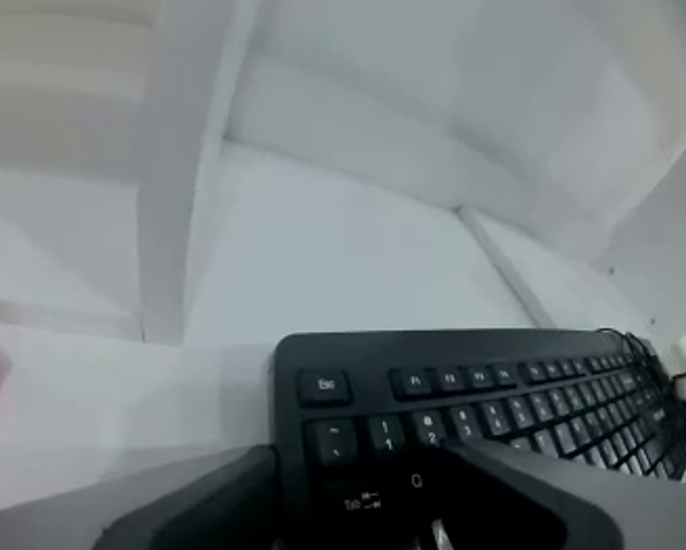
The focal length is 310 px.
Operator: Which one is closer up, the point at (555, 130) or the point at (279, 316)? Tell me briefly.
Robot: The point at (279, 316) sits closer.
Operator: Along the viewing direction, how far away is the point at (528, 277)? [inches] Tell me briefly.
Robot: About 12.0 inches.
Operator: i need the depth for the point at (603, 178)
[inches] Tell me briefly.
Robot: Close to 16.6 inches.
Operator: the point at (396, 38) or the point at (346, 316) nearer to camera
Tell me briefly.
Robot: It looks like the point at (346, 316) is nearer.
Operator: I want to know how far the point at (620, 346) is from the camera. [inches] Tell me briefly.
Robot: Somewhere near 7.0 inches.
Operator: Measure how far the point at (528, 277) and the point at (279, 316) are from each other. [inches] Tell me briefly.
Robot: I'd say 10.8 inches.
